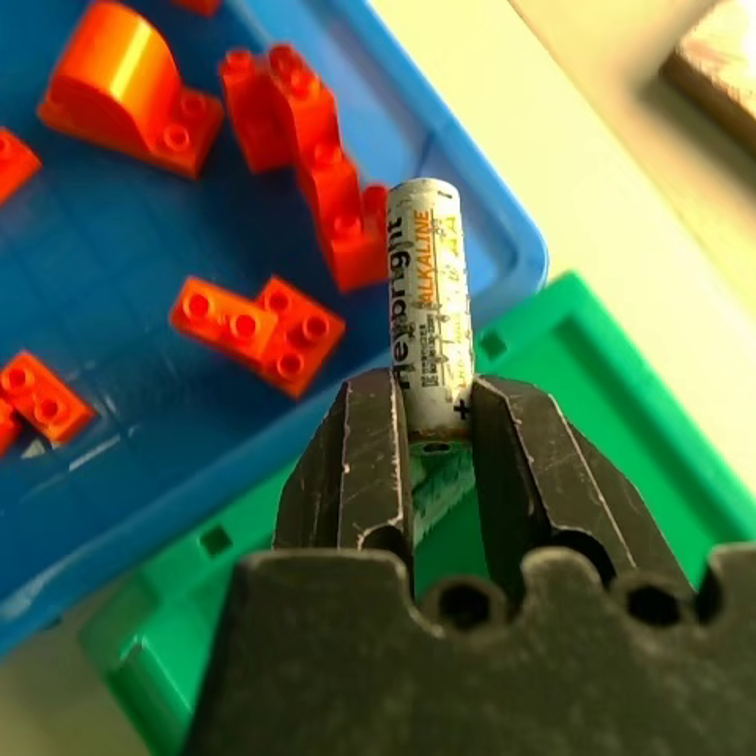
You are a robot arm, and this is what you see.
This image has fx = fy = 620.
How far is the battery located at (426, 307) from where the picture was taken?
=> 11.6 centimetres
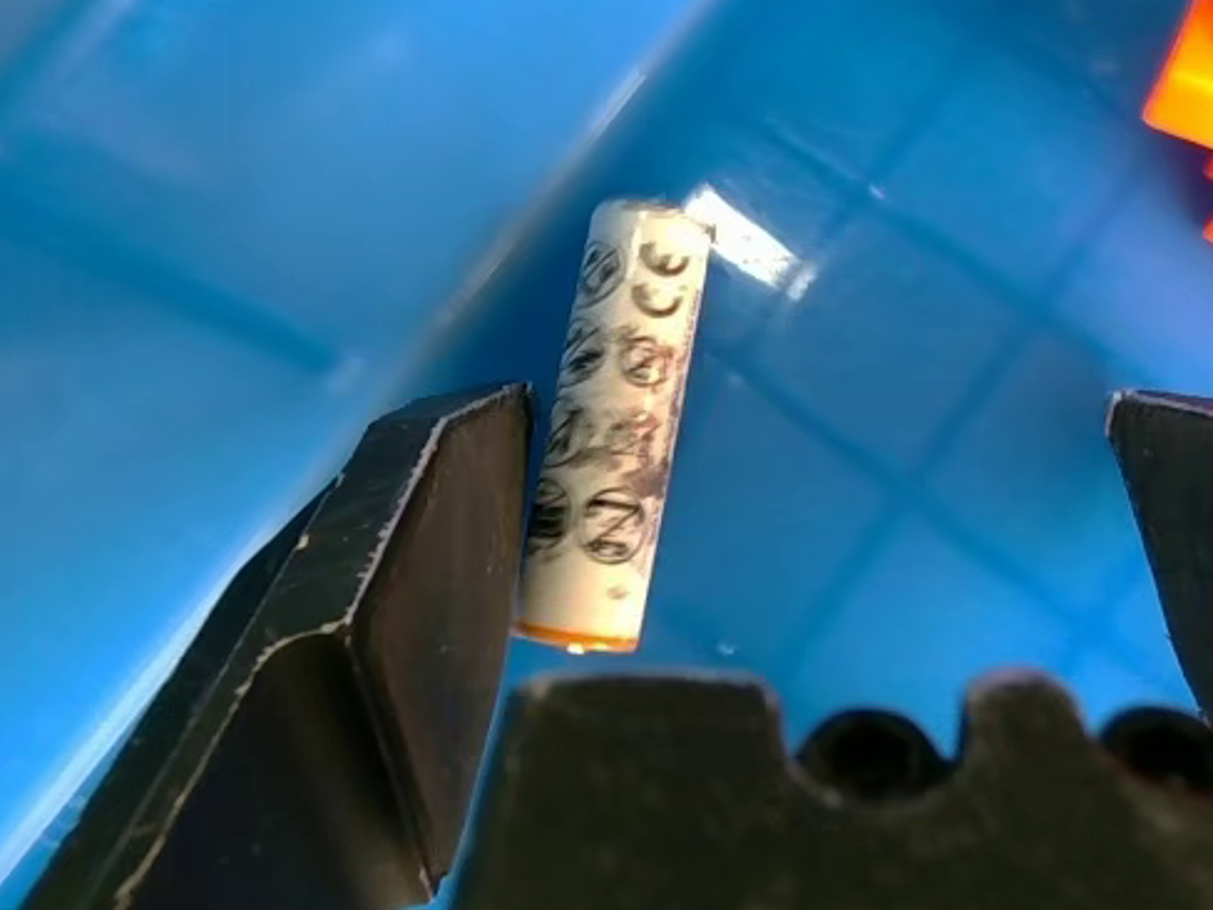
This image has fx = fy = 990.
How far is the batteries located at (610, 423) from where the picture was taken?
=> 10.4 centimetres
